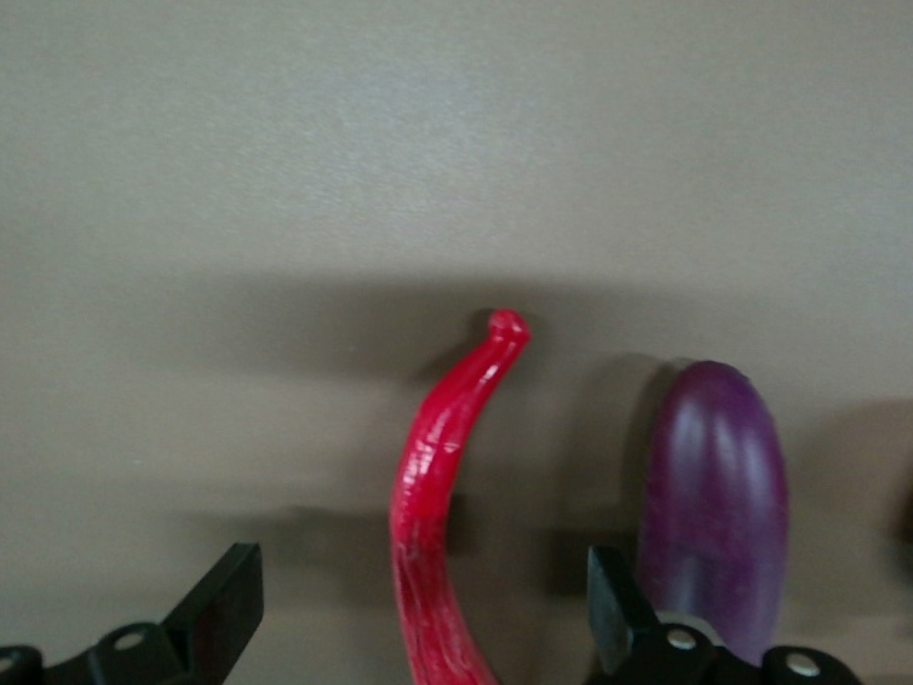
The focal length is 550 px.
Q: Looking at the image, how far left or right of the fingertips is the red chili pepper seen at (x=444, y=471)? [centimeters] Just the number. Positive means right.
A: 0.6
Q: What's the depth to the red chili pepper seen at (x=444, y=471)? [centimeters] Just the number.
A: 16.0
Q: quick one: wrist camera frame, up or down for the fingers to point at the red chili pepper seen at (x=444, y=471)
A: up
